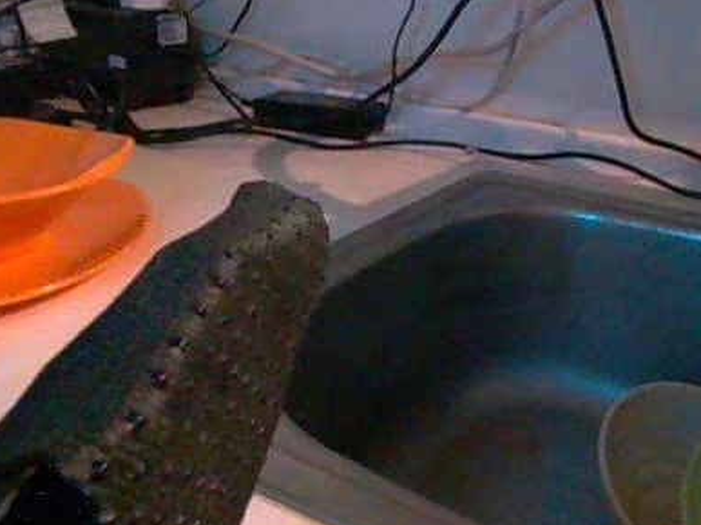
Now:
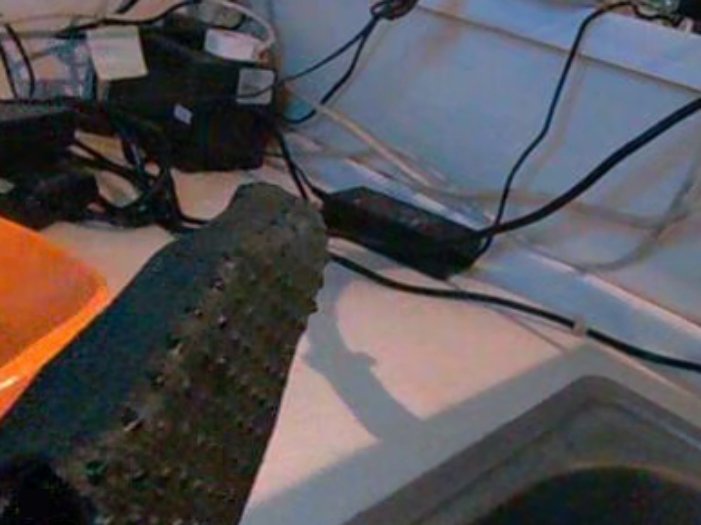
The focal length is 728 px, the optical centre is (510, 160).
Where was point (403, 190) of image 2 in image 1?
[315, 88]
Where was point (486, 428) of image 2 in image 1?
[407, 205]
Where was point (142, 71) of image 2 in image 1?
[71, 32]
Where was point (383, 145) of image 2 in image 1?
[291, 53]
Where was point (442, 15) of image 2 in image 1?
out of view
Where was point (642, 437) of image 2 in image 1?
[519, 195]
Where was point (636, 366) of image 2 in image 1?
[515, 162]
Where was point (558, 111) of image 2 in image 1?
out of view
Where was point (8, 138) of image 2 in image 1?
out of view
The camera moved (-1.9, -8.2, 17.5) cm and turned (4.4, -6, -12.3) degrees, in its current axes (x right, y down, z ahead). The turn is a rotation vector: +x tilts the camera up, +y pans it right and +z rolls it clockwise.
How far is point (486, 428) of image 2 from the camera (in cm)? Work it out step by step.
Match in image 1: (407, 205)
Lens distortion: small
Without the rotation = (407, 205) rotated by (-4.4, 6, 12.3) degrees = (470, 246)
Shift in y = 246 - 428 = -182 px
Pixels from centre = 246 - 160 = 86 px
Depth = (focal length * move down - pixels from centre * move ahead) / shift = (728 * (-8.2) - 86 * 17.5) / (-182) = (-5969.6 - 1505) / (-182) = -7474.6 / (-182) = 41.1 cm
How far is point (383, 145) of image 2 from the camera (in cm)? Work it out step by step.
Match in image 1: (291, 53)
Lens distortion: small
Without the rotation = (291, 53) rotated by (-4.4, 6, 12.3) degrees = (394, 76)
Shift in y = 76 - 145 = -69 px
Pixels from centre = 76 - 160 = -84 px
Depth = (focal length * move down - pixels from centre * move ahead) / shift = (728 * (-8.2) - (-84) * 17.5) / (-69) = (-5969.6 - (-1470)) / (-69) = -4499.6 / (-69) = 65.2 cm
